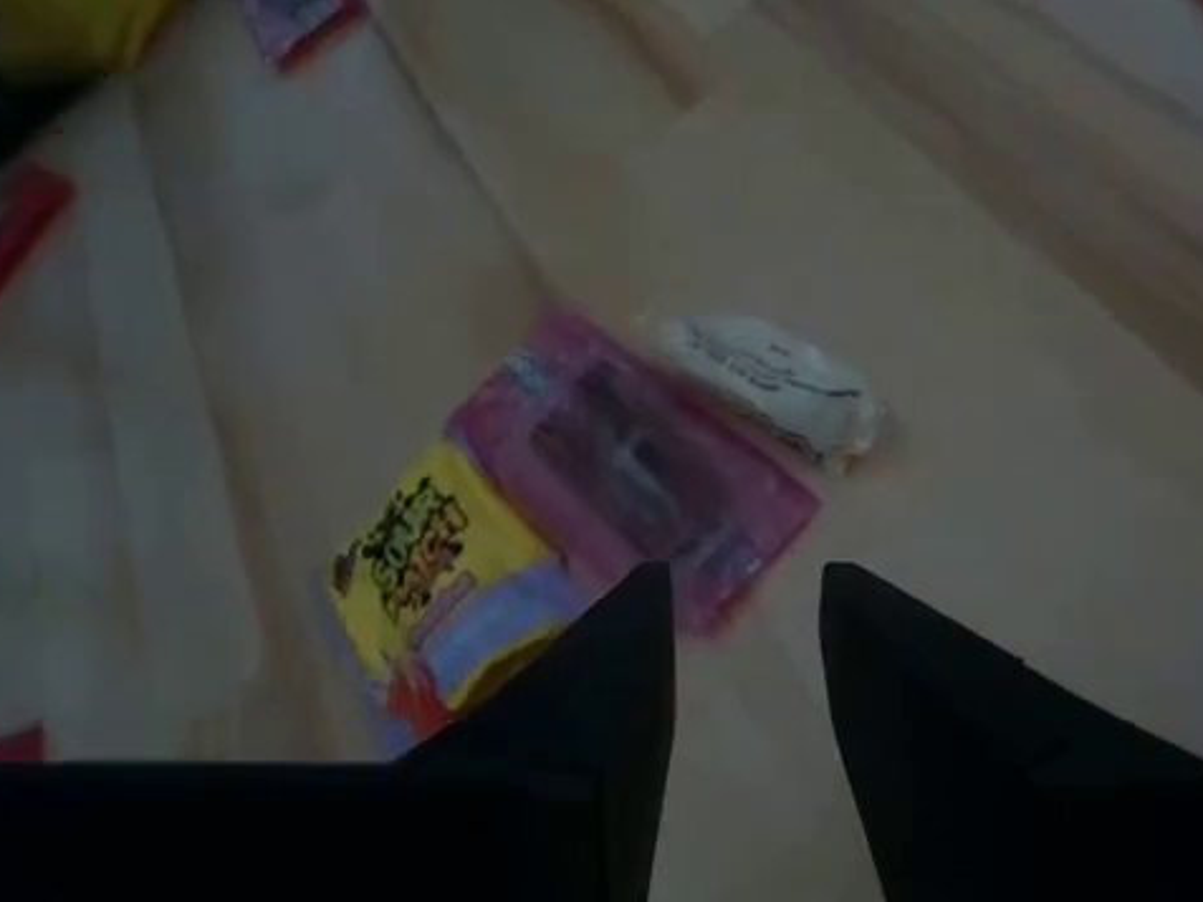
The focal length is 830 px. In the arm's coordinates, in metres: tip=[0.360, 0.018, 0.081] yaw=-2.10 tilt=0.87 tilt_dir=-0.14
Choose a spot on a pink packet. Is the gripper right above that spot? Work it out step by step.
Pink packet: at (633, 481)
Where the gripper would land: (887, 690)
Offset right in the picture ≈ -0.062 m
Offset up in the picture ≈ 0.059 m
Picture right, in the arm's axes = (cos(yaw), sin(yaw)) = (cos(-2.10), sin(-2.10)) = (-0.505, -0.863)
Picture up, in the arm's axes = (-sin(yaw), cos(yaw)) = (0.863, -0.505)
Move = offset right * picture right + offset up * picture up = -0.062 * (-0.505, -0.863) + 0.059 * (0.863, -0.505) = (0.082, 0.024) m
Target = tip + move = (0.360, 0.018) + (0.082, 0.024) = (0.442, 0.042) m
Distance to move = sqrt(0.082^2 + 0.024^2) = 0.085 m
Lined up (within 0.02 m)? 0.085 >= 0.02, so no
